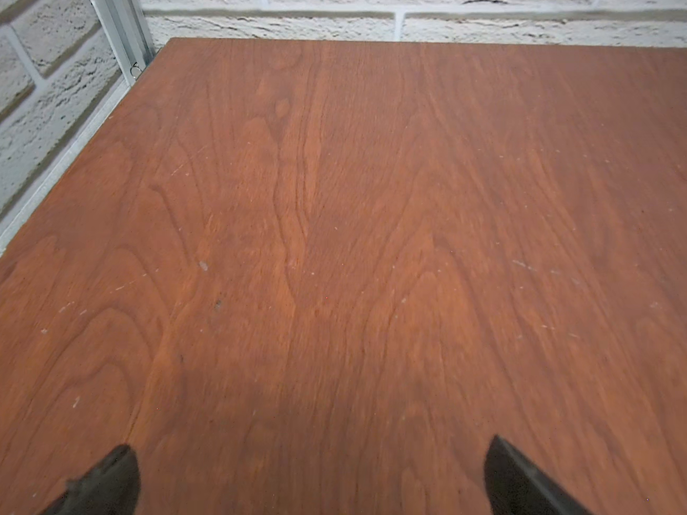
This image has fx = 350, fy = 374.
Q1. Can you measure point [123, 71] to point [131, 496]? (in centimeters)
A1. roughly 41.3cm

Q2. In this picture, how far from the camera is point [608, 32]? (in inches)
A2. roughly 14.6in

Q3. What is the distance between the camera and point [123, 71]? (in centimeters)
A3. roughly 36.2cm

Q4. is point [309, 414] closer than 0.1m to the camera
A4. no

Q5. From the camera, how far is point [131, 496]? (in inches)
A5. roughly 3.4in

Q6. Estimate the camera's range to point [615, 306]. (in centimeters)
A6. roughly 19.2cm

